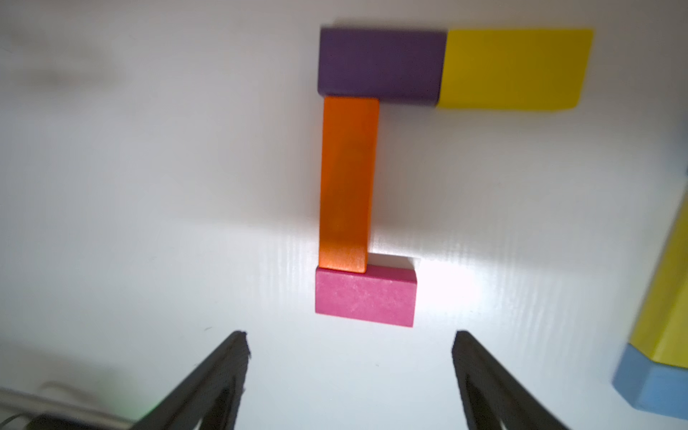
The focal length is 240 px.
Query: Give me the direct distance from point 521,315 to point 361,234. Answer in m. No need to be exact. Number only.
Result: 0.11
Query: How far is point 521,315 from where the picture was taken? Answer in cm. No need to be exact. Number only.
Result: 14
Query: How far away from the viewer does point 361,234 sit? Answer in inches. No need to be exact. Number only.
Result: 5
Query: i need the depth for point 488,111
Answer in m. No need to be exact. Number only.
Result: 0.13
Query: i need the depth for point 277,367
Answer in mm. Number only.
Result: 172
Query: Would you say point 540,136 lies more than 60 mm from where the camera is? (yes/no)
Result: yes
